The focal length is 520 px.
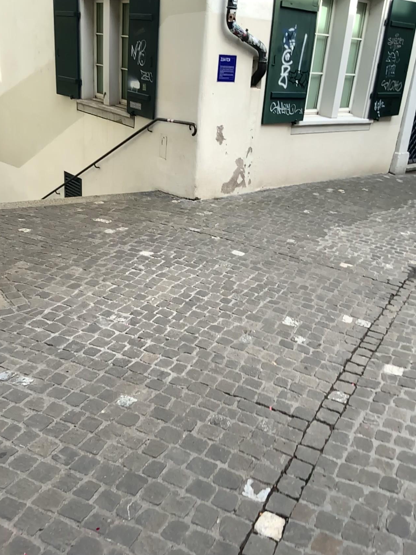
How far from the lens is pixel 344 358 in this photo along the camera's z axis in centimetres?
310

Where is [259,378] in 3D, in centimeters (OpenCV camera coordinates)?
(27, 54, 281)

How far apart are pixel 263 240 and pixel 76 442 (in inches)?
121

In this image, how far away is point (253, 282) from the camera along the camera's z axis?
4.01 meters

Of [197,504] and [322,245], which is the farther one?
[322,245]

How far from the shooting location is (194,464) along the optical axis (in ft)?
7.01

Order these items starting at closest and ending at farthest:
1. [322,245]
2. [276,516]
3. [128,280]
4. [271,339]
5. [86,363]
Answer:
[276,516]
[86,363]
[271,339]
[128,280]
[322,245]

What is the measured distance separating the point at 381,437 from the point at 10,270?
281cm

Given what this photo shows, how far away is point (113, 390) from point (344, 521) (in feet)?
3.97

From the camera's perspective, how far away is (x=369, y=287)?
4181 millimetres

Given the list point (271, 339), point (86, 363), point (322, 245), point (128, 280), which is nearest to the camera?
point (86, 363)

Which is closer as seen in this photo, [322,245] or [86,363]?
[86,363]

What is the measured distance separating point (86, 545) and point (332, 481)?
98 centimetres

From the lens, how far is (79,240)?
15.0 feet

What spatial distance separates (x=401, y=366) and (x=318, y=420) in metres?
0.81

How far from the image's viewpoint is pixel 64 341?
2.97 m

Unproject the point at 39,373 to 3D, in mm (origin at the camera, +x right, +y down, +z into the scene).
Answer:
(-847, 484, 2649)

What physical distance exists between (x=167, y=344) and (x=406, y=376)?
137 cm

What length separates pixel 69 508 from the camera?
6.11 ft

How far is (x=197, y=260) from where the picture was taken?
4.28 meters

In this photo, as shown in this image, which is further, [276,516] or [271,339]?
[271,339]

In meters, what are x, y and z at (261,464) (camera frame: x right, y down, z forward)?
(0.22, 0.78, 2.18)

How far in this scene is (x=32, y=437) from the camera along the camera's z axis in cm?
219
